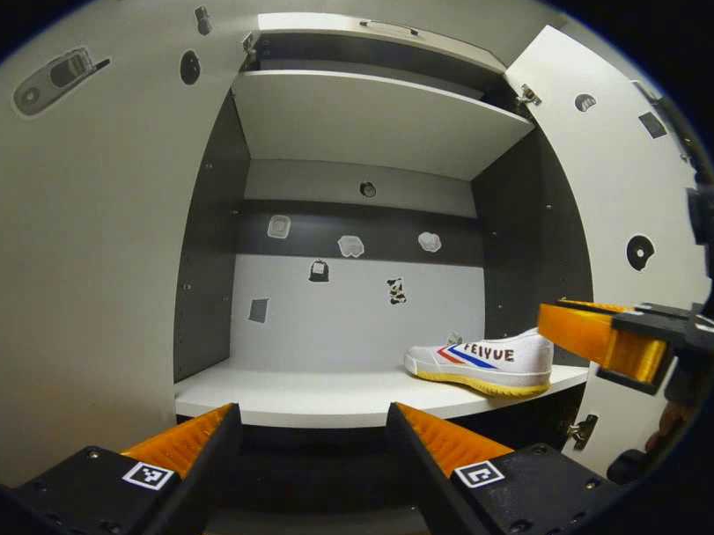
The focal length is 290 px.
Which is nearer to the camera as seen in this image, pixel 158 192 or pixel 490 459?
pixel 490 459

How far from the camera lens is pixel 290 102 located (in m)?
0.351

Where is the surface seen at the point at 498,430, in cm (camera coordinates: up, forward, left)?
(-33.6, 39.9, -28.6)

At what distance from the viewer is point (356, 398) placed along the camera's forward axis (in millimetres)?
237

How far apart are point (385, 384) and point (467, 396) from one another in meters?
0.100

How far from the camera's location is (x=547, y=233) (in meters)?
0.364

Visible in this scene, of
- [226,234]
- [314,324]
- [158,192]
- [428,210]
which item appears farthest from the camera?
[428,210]

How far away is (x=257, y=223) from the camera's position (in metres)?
0.470

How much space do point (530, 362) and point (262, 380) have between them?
0.276 meters

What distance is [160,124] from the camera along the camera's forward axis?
0.422 feet

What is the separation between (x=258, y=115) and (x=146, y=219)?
344mm

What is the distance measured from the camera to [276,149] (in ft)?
1.544

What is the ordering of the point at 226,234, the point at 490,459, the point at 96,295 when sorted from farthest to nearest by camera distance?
the point at 226,234 > the point at 96,295 > the point at 490,459

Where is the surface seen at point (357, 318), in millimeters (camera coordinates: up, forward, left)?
(-98, 476, -3)

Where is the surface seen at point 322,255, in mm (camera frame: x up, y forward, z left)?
(24, 484, 59)

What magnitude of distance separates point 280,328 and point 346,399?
0.792ft

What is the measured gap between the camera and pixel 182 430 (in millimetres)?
89

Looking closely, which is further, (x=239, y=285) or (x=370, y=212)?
(x=370, y=212)

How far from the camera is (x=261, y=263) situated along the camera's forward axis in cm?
45.9

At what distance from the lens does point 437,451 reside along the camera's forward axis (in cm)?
9.3

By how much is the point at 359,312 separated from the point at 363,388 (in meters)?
0.212

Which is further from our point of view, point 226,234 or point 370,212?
point 370,212

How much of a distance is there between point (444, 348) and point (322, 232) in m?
0.304
